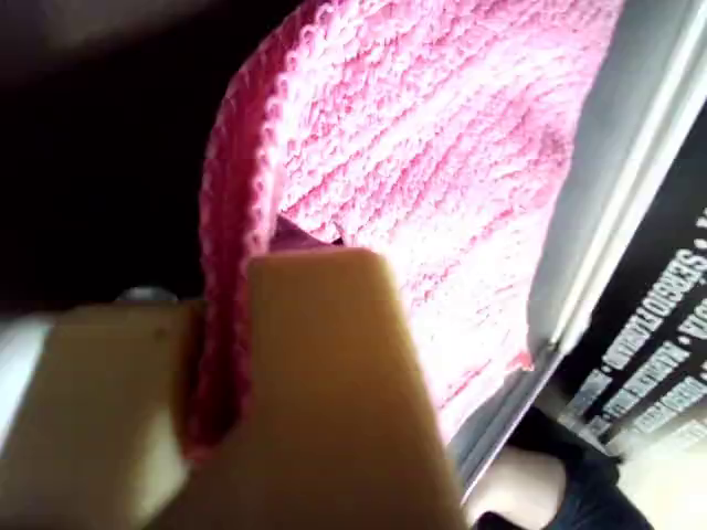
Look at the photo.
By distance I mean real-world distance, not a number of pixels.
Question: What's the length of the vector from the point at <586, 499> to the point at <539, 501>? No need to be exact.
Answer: 3 inches

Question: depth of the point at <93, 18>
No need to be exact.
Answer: 4 inches

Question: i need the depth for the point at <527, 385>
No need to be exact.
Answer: 25 inches

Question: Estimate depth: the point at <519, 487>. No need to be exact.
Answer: 32 inches

